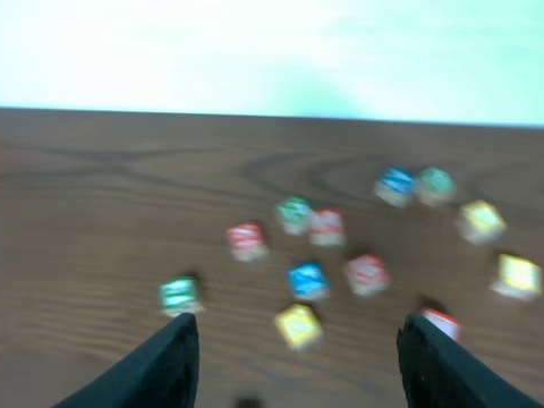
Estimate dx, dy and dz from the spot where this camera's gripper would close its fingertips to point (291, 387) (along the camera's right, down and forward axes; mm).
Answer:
(15, 148, 268)

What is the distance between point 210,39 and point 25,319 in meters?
0.391

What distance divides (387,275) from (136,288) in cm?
28.7

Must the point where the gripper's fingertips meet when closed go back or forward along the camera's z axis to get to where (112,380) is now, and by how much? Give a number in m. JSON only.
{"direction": "back", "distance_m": 0.029}

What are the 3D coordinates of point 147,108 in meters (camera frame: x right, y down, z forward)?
(-0.189, -0.147, 0.578)

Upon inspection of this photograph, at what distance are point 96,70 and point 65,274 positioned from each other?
0.281m

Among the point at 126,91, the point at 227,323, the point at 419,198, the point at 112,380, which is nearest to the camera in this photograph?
the point at 112,380

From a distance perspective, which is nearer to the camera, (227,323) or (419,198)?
(227,323)

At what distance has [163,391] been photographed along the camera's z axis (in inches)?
3.14

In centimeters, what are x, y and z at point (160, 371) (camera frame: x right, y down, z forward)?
(-2.3, 3.4, 7.6)

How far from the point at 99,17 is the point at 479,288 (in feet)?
1.777

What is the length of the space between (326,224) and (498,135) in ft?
0.922

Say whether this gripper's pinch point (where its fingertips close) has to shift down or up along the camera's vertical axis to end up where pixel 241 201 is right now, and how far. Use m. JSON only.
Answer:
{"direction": "up", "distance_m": 0.037}

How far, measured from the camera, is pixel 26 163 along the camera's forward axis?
556 millimetres

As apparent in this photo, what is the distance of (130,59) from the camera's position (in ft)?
1.649

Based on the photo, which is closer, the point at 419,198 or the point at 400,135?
the point at 419,198

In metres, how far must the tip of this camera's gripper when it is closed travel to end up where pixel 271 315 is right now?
0.318

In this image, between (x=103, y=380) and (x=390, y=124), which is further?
(x=390, y=124)

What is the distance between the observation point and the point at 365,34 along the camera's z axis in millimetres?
412

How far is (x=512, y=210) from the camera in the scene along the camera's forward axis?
424 mm

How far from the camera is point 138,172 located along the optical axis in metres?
0.521

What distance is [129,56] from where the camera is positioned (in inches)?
19.58

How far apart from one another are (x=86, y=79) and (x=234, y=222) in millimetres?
311

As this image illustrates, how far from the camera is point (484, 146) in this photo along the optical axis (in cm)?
47.2

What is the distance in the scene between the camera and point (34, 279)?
459mm

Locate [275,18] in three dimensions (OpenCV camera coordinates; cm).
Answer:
(0.5, -20.9, 41.4)

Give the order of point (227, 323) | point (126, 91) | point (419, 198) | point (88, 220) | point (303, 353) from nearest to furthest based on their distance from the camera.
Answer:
1. point (303, 353)
2. point (227, 323)
3. point (419, 198)
4. point (88, 220)
5. point (126, 91)
